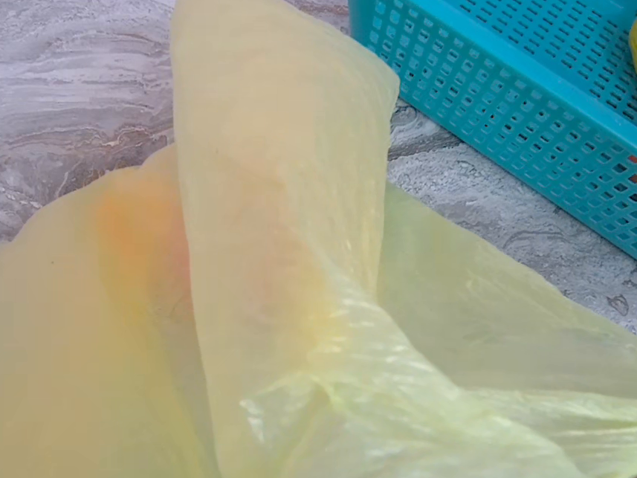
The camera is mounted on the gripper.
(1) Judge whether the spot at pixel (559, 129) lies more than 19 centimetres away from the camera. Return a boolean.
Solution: true
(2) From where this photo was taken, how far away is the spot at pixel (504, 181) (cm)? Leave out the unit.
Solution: 39.3
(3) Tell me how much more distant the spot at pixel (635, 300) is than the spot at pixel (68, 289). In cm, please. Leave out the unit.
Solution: 7.5
